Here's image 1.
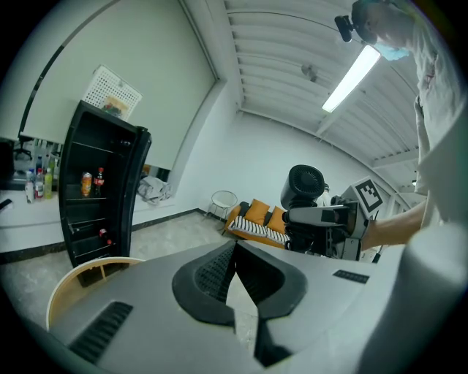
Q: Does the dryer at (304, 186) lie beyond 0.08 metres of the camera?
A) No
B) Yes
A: B
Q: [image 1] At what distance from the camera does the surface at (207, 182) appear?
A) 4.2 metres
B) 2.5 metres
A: B
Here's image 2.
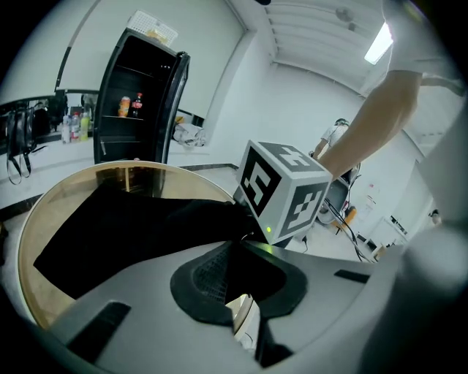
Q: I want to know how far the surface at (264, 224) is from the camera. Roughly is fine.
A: 0.1 metres
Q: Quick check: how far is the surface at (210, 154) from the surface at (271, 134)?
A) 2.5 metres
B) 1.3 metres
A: B
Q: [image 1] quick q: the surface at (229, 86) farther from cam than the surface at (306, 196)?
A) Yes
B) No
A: A
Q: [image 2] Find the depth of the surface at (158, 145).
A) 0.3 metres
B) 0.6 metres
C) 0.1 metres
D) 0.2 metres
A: B
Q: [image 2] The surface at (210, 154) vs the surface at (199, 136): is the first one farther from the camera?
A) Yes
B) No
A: A
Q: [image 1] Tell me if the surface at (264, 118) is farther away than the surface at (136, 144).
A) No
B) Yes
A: B
